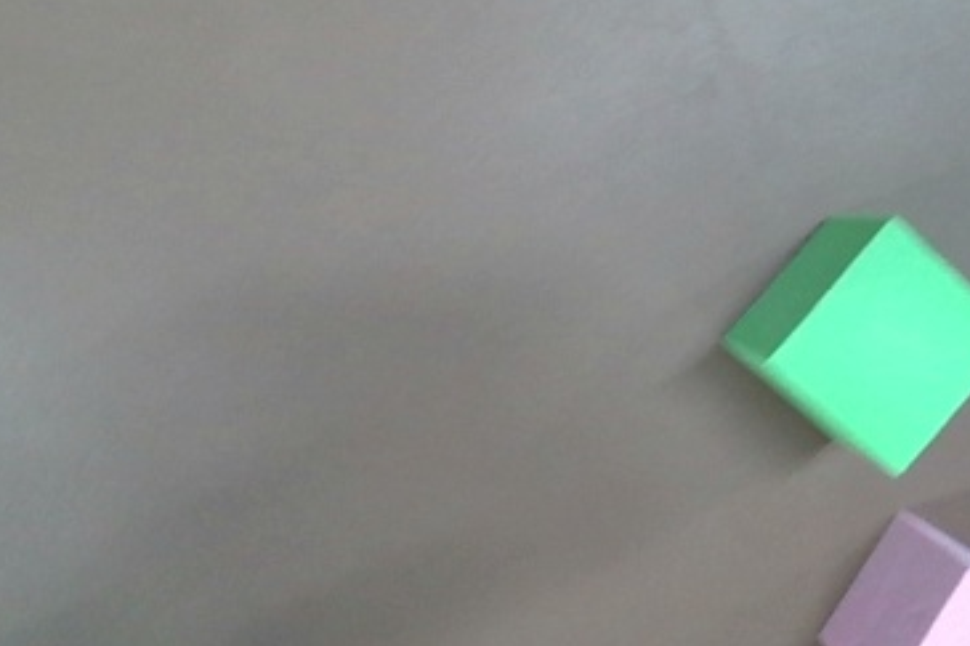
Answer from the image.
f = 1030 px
How far does the camera sit from the green cube at (875, 341), in cm? Answer: 33.1 centimeters
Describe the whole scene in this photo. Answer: A bright green block sits near the right edge of a plain, smooth grey surface, and a pinkish-purple block is partly visible in the bottom right corner. Both are cut off by the edge of the photo. The rest of the surface is empty, with soft shadows across it.
What's the green cube at (875, 341)'s width, in cm? Answer: 7.8 centimeters
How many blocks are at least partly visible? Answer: Two blocks
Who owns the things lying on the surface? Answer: The photo can't tell us who owns them.
